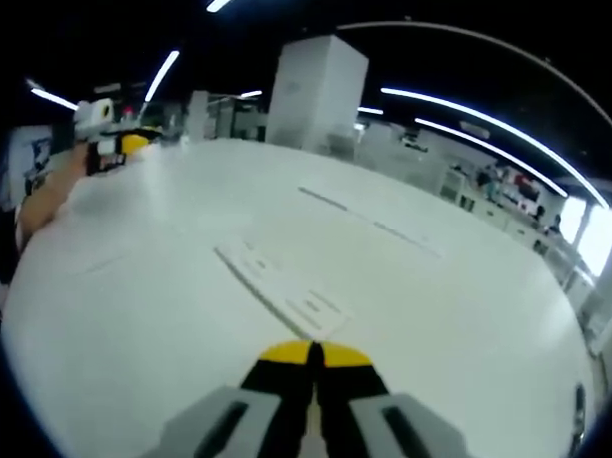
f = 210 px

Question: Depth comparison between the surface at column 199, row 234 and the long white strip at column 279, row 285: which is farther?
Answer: the surface at column 199, row 234

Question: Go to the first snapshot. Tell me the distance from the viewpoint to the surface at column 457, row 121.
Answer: 3384 millimeters

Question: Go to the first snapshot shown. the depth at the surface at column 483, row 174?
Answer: 3331 millimeters

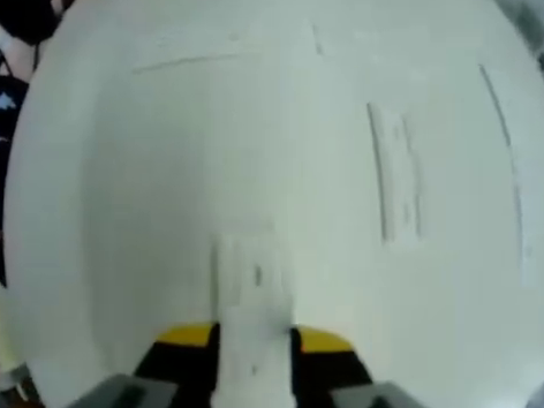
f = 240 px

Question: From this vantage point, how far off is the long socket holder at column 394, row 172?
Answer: 156 millimeters

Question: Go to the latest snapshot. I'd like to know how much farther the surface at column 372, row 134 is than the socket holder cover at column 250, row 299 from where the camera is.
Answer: 40 millimeters

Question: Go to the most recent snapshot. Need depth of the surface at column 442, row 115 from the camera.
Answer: 172 millimeters

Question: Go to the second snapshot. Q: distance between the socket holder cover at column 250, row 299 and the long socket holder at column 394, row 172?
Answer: 128 millimeters

